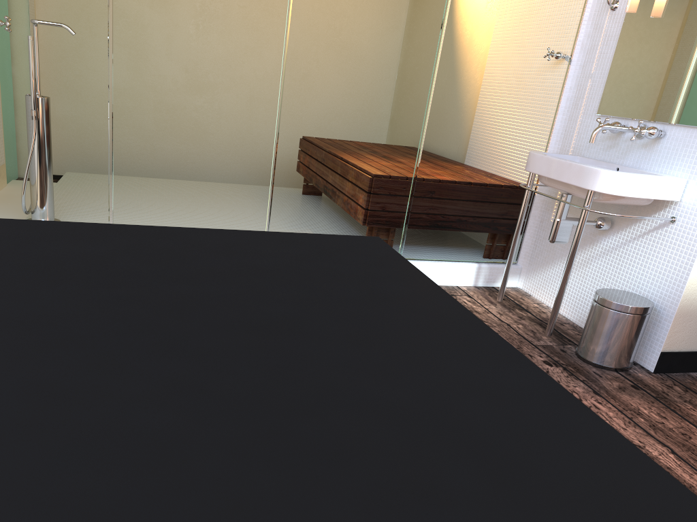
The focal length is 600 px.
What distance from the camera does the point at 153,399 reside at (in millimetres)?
307

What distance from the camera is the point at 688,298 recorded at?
2.29 metres

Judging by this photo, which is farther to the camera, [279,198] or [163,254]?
[279,198]

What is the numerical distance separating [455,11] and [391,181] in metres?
0.80

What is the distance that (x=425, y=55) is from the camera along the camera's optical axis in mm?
2722

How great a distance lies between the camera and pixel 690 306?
231cm

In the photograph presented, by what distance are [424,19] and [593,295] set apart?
1451mm

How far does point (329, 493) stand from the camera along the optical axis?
256 mm

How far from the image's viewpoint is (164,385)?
32 cm

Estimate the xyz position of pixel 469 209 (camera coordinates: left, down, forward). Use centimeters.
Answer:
(-62, -39, 306)

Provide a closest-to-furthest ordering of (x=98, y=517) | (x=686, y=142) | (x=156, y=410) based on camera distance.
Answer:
(x=98, y=517), (x=156, y=410), (x=686, y=142)

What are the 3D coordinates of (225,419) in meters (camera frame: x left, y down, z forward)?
(0.06, 0.07, 0.30)

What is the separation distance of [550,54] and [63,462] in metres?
3.07

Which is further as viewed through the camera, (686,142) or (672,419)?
(686,142)

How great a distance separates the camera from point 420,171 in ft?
9.56

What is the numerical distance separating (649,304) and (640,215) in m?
0.40

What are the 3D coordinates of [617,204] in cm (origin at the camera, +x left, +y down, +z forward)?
(-117, -35, 262)

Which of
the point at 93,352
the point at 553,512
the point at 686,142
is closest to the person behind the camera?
the point at 553,512

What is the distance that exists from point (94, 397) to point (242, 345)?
0.33ft

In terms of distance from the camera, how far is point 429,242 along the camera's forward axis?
10.1 ft

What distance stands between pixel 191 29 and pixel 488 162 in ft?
4.92

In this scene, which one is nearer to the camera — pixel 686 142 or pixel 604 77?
pixel 686 142

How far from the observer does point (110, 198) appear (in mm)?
3618
